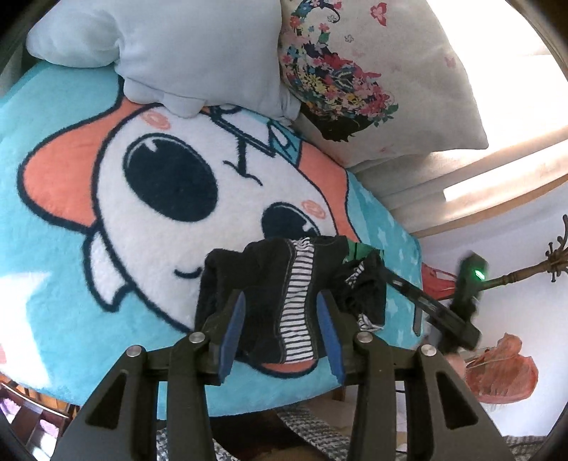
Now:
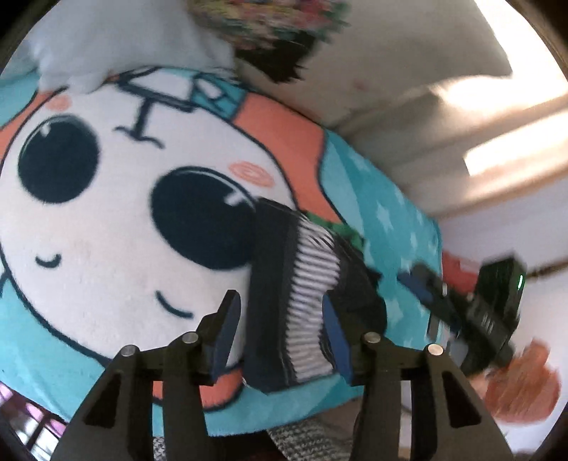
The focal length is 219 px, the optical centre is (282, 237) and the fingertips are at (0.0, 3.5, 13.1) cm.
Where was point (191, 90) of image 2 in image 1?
[269, 136]
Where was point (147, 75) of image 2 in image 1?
[233, 113]
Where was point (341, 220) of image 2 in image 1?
[359, 240]
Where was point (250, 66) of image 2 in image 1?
[310, 123]
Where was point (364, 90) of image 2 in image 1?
[383, 152]
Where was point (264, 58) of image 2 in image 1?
[325, 123]
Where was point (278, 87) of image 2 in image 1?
[325, 141]
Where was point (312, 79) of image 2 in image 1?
[353, 142]
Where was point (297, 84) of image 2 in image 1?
[341, 143]
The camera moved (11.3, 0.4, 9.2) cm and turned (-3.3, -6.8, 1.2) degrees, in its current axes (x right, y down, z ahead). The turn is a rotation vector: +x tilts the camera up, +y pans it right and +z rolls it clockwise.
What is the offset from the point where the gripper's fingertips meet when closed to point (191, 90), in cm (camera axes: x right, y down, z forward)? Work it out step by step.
In image 1: (269, 136)
Lens distortion: too large to triangulate
Estimated depth ≈ 18.8 cm
Right of the camera ≈ -10.2 cm
Down from the camera ≈ -16.4 cm
Offset = (right, down, depth) - fingertips = (-10.2, -16.4, 18.8) - (0.0, 3.5, 13.1) = (-10.2, -19.9, 5.7) cm
Between the fingers? no
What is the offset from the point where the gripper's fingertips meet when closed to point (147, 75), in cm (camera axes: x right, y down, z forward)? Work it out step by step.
In image 1: (233, 113)
Lens distortion: too large to triangulate
Estimated depth ≈ 15.9 cm
Right of the camera ≈ -15.3 cm
Down from the camera ≈ -18.5 cm
Offset = (right, down, depth) - fingertips = (-15.3, -18.5, 15.9) - (0.0, 3.5, 13.1) = (-15.3, -22.0, 2.8) cm
Between the fingers? no
